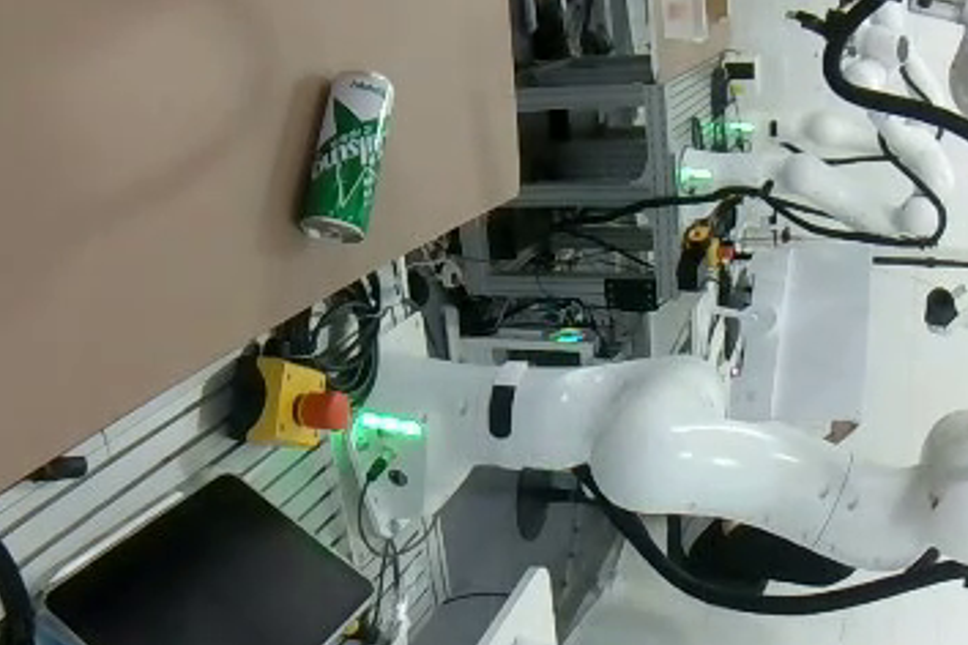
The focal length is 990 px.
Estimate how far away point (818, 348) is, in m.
2.83
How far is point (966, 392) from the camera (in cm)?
419.4
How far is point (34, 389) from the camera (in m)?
0.52
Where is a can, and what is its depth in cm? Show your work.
Position in the image: (351, 157)
Endpoints: (314, 149), (381, 163)
Span in the image = sqrt((381 - 314)^2 + (163 - 149)^2) = 68 px
Physical span ≈ 5.3 cm
Distance = focal length * physical span / span in the image = 990 * 5.3 / 68 = 77.2 cm
